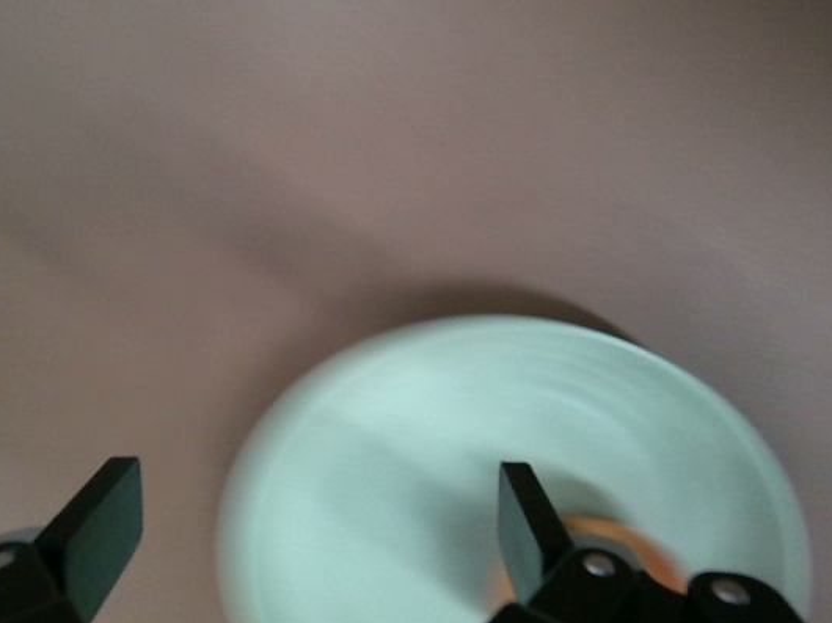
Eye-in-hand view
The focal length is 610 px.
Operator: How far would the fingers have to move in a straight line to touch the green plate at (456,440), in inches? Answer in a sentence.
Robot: From the fingertips, the distance to the green plate comes to 4.5 inches.
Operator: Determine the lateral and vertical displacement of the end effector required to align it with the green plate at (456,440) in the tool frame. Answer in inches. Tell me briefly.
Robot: Shift 2.0 inches right and 1.3 inches down.
